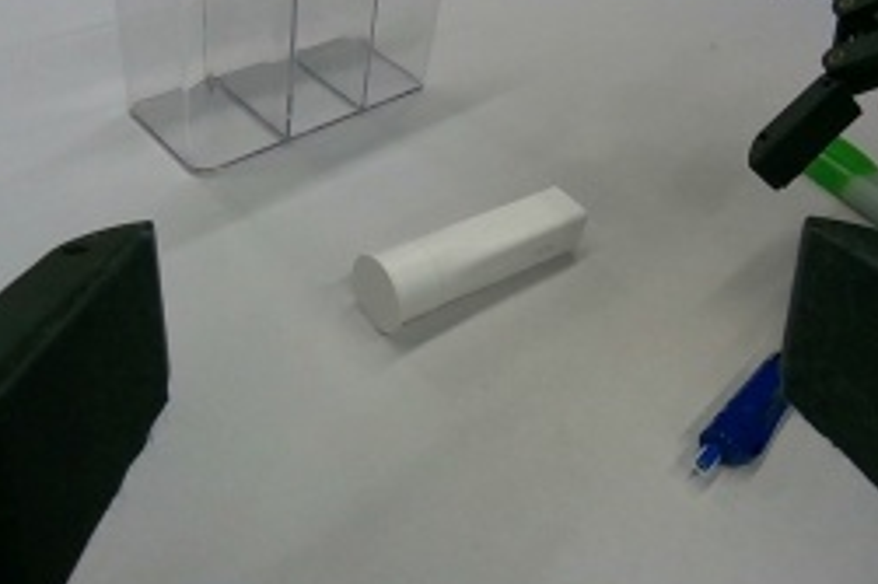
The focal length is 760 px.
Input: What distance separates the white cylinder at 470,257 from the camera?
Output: Around 0.252 m.
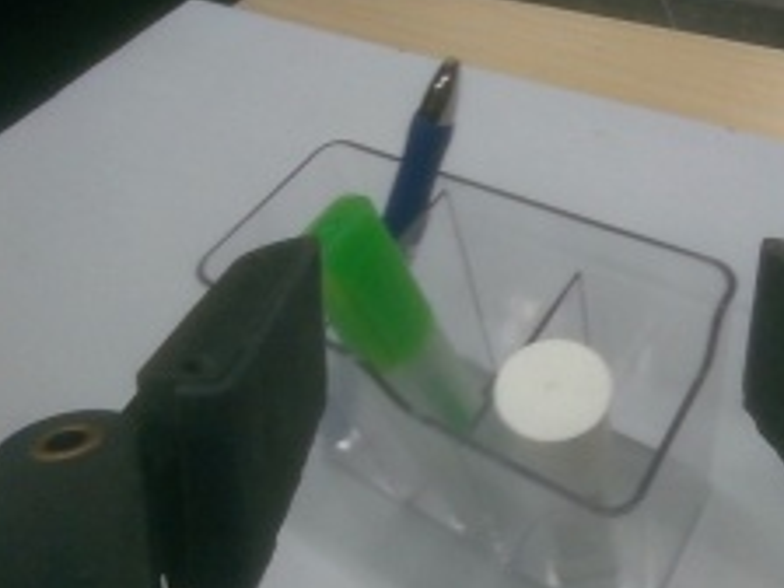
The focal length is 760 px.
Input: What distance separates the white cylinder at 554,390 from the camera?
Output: Around 0.172 m.
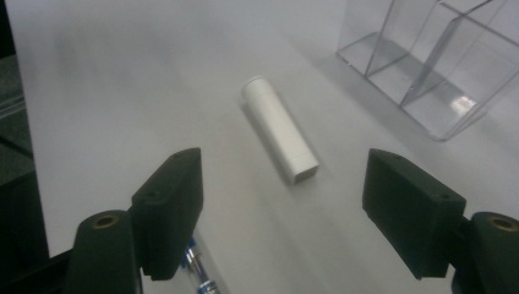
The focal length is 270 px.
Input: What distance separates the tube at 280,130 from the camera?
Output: Around 0.192 m.
